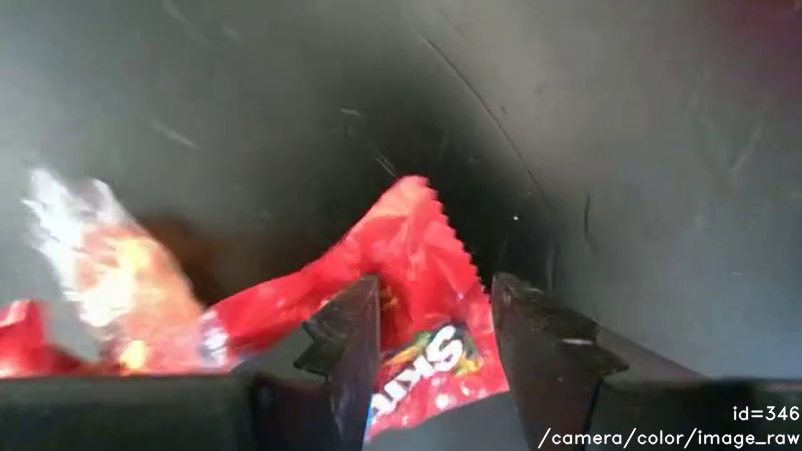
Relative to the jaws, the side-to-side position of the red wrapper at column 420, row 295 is 5 millimetres to the left.
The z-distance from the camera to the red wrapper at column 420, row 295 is 101 millimetres.
